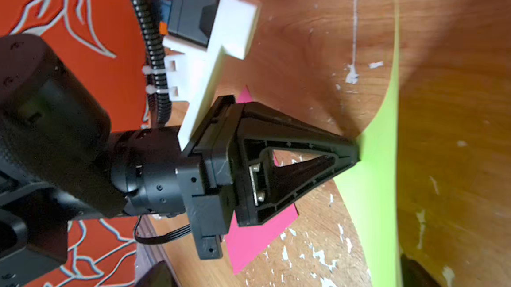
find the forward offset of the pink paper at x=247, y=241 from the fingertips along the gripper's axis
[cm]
~16.4cm
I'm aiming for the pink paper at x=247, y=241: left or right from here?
left
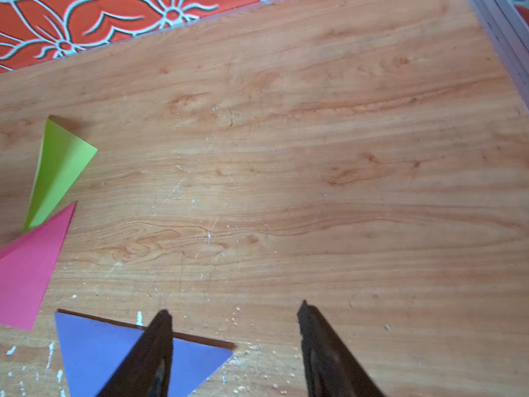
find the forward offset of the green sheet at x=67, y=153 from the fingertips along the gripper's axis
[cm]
~29.5cm
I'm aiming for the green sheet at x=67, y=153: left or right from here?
left
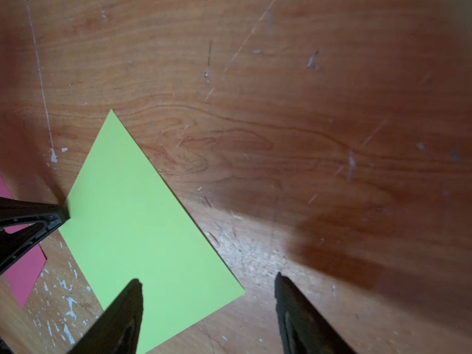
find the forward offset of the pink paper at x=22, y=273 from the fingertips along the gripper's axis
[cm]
~13.2cm
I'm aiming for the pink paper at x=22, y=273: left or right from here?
left
